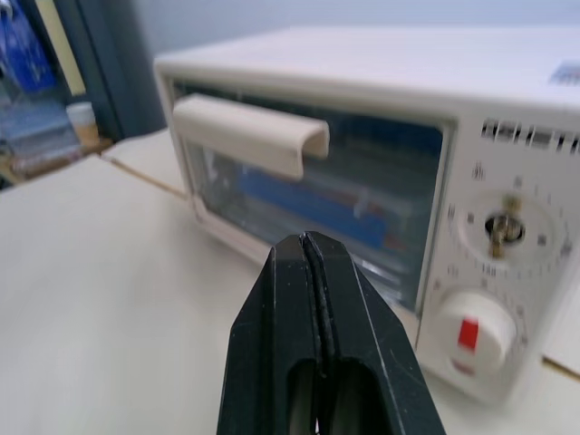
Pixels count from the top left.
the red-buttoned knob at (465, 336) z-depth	18.3 centimeters
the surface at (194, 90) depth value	31.4 centimeters
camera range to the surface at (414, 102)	16.1 centimeters
